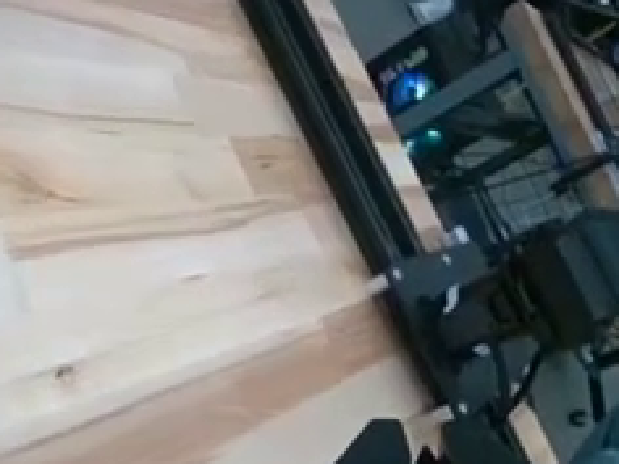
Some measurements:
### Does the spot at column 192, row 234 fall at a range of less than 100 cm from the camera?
Yes.

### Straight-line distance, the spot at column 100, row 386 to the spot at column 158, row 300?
The distance is about 72 mm.

